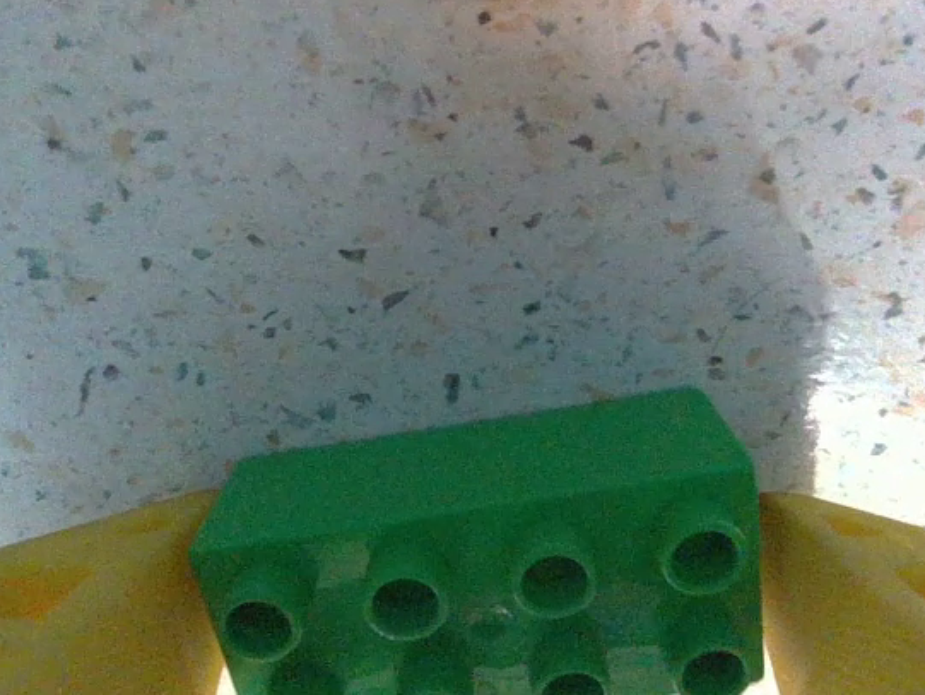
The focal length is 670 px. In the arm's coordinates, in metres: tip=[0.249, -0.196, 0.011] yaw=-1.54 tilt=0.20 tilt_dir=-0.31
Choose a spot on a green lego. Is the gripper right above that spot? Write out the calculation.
Green lego: at (486, 541)
Going straight down, the gripper lands at: (494, 527)
Error right in the picture ≈ -0.002 m
Error up in the picture ≈ 0.011 m, after correcting for the viewing angle (in raw pixels, the point is below the landing spot)
Picture right, in the arm's axes = (cos(yaw), sin(yaw)) = (cos(-1.54), sin(-1.54)) = (0.031, -1.000)
Picture up, in the arm's axes = (-sin(yaw), cos(yaw)) = (1.000, 0.031)
Move = error right × picture right + error up × picture up = -0.002 × (0.031, -1.000) + 0.011 × (1.000, 0.031) = (0.011, 0.002) m
New position = tip + move = (0.249, -0.196) + (0.011, 0.002) = (0.260, -0.194) m
Length of the move = √(0.011² + 0.002²) = 0.011 m
Lined up (within 0.02 m)? 0.011 < 0.02, so yes
